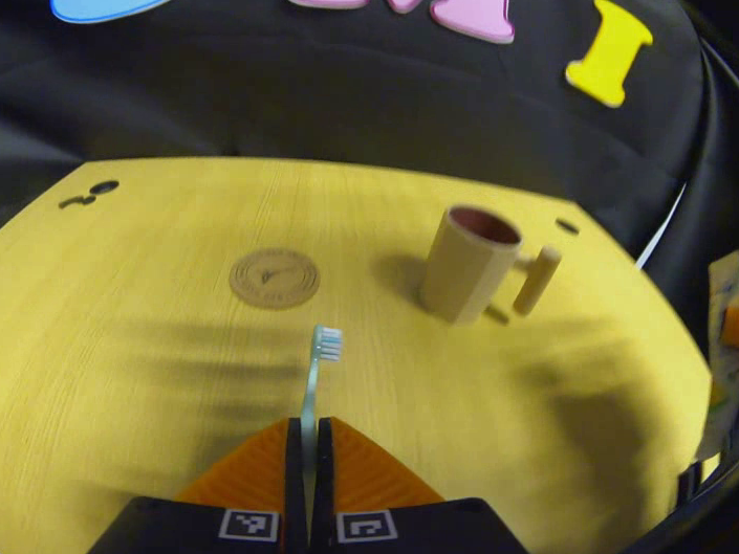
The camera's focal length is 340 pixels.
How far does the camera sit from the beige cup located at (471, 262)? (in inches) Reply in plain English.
Roughly 10.7 in from the viewpoint.
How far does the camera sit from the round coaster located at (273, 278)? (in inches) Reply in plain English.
13.1 in, roughly.
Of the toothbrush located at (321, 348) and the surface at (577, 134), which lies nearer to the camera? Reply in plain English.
The nearer one is the toothbrush located at (321, 348).
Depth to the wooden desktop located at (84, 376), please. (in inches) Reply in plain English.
Roughly 7.3 in from the viewpoint.
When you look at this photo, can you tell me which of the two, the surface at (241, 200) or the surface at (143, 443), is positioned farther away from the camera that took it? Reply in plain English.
I think the surface at (241, 200).
